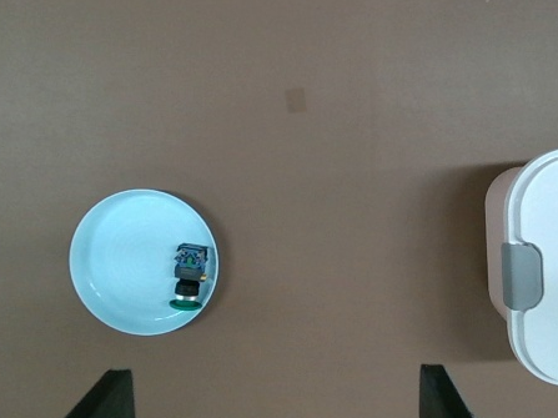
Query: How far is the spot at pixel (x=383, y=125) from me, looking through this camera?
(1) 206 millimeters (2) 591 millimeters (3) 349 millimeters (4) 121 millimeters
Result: (2)
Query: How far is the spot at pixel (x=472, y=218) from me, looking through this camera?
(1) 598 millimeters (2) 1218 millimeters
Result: (1)
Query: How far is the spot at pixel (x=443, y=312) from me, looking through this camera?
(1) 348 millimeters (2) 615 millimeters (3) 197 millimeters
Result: (2)
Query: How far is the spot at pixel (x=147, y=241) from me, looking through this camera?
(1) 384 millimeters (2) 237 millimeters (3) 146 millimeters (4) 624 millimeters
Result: (4)
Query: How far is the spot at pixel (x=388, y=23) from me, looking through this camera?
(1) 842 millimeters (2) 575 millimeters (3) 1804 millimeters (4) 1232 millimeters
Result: (2)
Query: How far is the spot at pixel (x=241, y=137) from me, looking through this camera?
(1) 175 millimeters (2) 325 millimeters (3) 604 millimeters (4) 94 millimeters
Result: (3)
